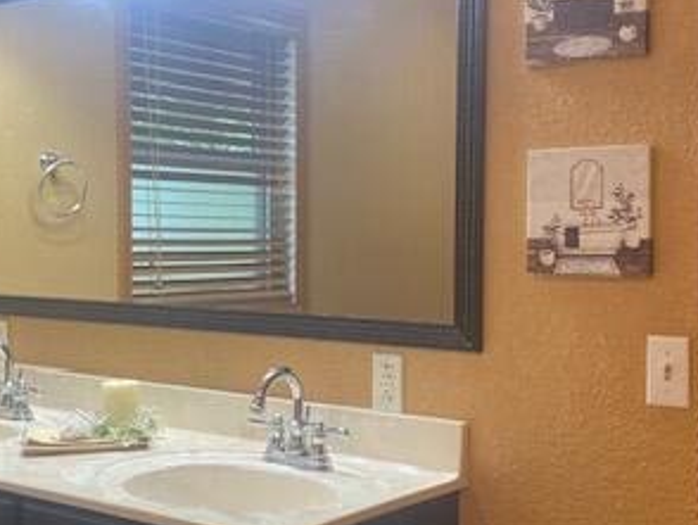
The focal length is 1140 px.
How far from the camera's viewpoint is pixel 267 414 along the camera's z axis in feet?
8.02

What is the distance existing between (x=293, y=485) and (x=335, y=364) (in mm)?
289

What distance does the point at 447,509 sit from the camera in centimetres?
214

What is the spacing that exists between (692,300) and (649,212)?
166mm

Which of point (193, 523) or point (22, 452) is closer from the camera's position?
point (193, 523)

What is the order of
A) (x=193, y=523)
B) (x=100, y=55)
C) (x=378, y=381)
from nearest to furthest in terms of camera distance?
(x=193, y=523), (x=378, y=381), (x=100, y=55)

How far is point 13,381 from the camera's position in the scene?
112 inches

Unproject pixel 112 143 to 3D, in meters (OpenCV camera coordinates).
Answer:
(-0.59, -0.29, 2.80)

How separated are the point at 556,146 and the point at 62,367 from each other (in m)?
1.47

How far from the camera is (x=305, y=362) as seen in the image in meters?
2.42

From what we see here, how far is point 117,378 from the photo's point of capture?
2.78m

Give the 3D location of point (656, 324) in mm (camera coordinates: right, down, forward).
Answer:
(527, 107, 1978)

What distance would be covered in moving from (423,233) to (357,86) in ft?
1.15

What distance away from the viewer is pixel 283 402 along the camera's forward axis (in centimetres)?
244

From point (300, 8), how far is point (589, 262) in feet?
2.81

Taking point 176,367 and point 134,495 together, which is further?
point 176,367

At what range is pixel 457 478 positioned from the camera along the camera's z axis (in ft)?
7.07

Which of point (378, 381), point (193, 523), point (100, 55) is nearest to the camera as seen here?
point (193, 523)

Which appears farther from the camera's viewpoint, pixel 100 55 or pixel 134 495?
pixel 100 55

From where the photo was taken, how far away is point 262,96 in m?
2.52

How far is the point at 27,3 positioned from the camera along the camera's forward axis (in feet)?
9.71

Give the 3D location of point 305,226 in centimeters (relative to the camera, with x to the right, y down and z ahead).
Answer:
(-10, -8, 245)

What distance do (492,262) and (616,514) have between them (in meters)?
0.51
